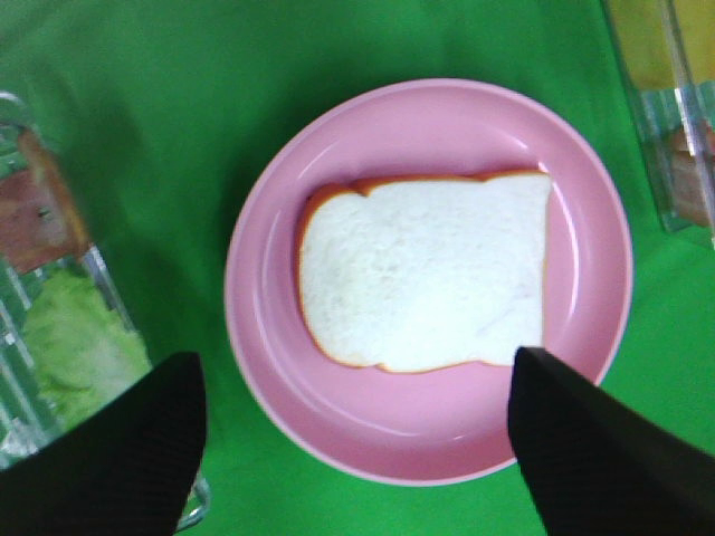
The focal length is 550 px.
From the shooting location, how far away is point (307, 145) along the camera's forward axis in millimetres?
253

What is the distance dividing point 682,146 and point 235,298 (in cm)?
24.2

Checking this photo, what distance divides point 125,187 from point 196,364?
0.576 feet

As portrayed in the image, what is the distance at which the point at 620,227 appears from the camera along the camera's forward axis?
28.8cm

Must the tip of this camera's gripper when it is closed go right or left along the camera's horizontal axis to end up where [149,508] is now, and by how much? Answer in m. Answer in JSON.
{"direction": "left", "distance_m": 0.034}

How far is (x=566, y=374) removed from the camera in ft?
0.339

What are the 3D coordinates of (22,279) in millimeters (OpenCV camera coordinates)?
(-156, 17, 261)

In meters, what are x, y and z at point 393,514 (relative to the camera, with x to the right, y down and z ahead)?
(0.022, 0.157, 0.322)

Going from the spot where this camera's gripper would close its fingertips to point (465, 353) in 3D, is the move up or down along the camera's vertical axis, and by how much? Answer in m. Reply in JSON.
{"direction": "down", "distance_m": 0.026}

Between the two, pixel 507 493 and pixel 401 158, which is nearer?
pixel 401 158

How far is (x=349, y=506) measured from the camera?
0.315m

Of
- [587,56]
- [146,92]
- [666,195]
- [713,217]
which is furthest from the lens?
[666,195]

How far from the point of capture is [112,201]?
0.864 ft

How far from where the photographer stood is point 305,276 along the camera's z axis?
10.48 inches

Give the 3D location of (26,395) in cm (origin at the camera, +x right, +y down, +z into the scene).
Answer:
(-15.9, 7.4, 27.0)

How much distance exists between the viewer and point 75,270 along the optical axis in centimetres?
22.6

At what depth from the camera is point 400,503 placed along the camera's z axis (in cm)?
32.1

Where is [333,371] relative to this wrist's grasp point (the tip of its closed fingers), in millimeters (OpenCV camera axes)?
(-11, 36, 173)

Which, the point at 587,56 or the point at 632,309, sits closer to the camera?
the point at 587,56

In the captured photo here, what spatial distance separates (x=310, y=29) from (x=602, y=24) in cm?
16.0

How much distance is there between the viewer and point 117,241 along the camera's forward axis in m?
0.267

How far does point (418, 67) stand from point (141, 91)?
13.6 cm

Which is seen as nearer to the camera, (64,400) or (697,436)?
(64,400)

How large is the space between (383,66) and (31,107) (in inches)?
6.50

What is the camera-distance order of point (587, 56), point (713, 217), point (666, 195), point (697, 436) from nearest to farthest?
point (713, 217) < point (587, 56) < point (666, 195) < point (697, 436)

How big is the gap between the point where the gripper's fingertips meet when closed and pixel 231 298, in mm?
144

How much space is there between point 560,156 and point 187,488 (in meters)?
0.240
